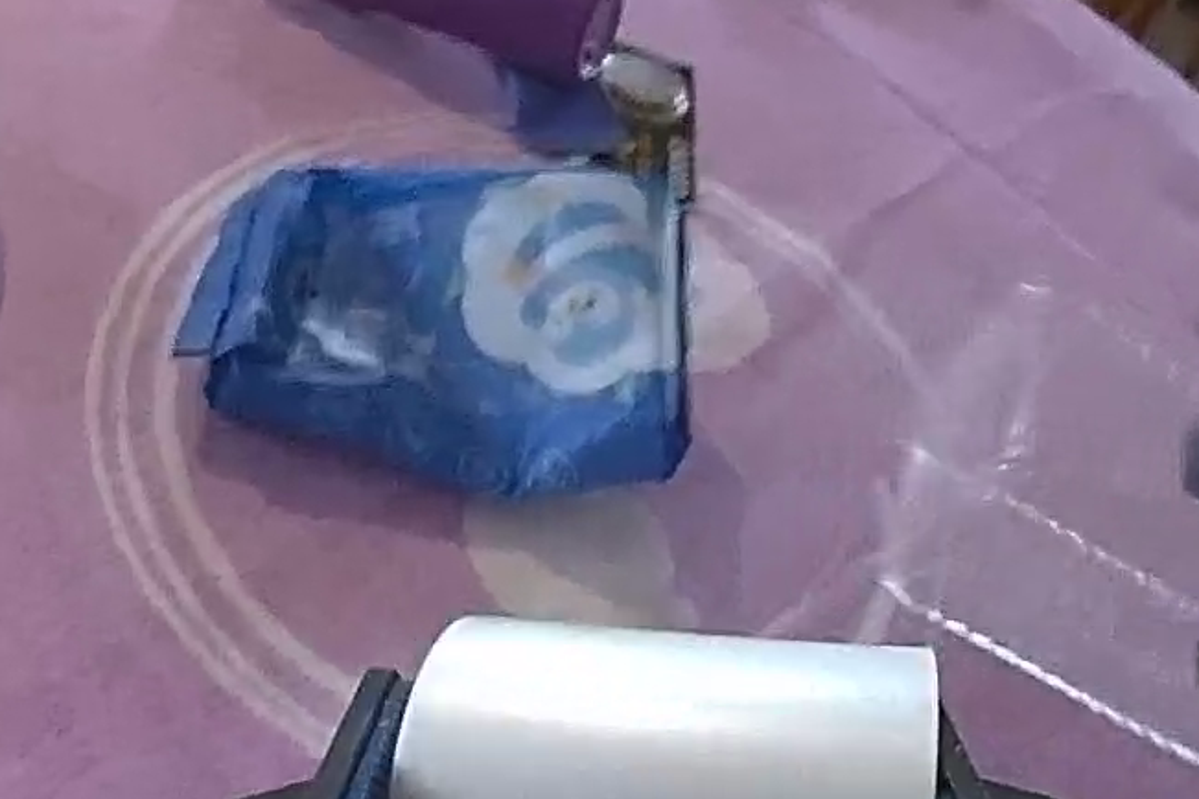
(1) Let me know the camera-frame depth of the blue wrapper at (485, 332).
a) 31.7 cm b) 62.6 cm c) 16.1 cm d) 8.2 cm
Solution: c
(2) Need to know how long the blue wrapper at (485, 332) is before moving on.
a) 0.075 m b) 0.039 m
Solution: a
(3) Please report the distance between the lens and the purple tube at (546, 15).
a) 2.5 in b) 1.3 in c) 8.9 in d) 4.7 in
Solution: c
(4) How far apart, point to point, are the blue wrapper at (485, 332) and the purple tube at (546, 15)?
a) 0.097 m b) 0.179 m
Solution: a
